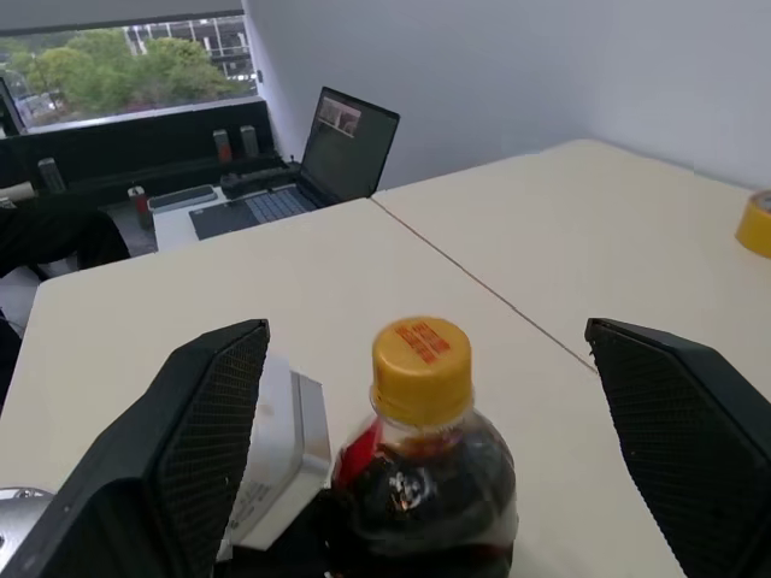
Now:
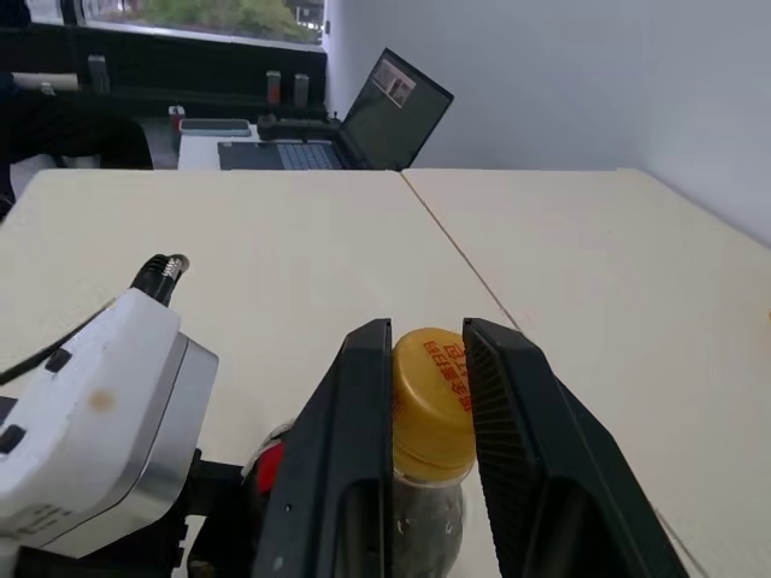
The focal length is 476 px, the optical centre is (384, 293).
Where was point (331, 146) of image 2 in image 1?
[297, 188]
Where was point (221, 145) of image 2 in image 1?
[192, 214]
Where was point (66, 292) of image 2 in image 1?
[104, 390]
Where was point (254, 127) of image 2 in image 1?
[219, 189]
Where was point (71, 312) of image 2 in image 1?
[115, 407]
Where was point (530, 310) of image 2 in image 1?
[527, 294]
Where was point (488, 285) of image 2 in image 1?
[483, 282]
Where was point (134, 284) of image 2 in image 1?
moved
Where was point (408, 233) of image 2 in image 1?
[396, 252]
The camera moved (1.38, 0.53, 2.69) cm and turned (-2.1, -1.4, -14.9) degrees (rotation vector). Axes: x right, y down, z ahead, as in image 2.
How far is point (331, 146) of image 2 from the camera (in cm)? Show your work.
Match in image 1: (297, 188)
Lens distortion: small
Without the rotation = (297, 188) rotated by (2.1, 1.4, 14.9) degrees = (340, 153)
Parallax in x = 340 - 331 = 9 px, too small to triangulate
Depth by eye: about 95.5 cm
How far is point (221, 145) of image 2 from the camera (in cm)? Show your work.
Match in image 1: (192, 214)
Lens distortion: small
Without the rotation = (192, 214) rotated by (2.1, 1.4, 14.9) degrees = (233, 152)
Parallax in x = 233 - 221 = 12 px
Pixels from centre = 233 - 384 = -151 px
Depth = (focal length * move right - pixels from centre * move ahead) / parallax = (476 * 1.38 - (-151) * 2.69) / 12 = (656.88 - (-406.19)) / 12 = 1063.07 / 12 = 88.6 cm
